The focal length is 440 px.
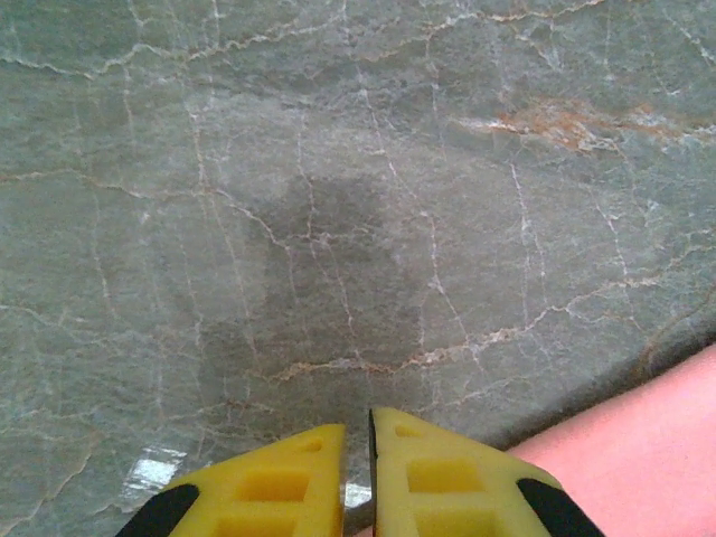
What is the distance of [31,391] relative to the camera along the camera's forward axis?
96 millimetres

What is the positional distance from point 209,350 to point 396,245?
0.048m

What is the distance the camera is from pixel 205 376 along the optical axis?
3.87 inches

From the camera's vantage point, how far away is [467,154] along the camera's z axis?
9.8cm

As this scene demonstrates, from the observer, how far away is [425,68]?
0.096m

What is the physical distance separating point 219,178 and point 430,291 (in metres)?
0.053

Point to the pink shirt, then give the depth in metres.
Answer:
[638, 448], 0.106 metres

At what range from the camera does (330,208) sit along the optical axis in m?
0.097

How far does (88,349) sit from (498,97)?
0.348 feet

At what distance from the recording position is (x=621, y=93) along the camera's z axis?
0.100 metres

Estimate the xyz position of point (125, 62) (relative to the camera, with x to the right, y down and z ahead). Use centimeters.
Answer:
(-4.7, -4.3, 9.0)

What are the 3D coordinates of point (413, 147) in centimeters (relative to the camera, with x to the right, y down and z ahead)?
(1.3, -2.7, 9.7)

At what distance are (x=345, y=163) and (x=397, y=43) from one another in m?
0.028

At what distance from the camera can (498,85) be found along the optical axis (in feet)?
0.319

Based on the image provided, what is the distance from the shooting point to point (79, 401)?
0.317ft
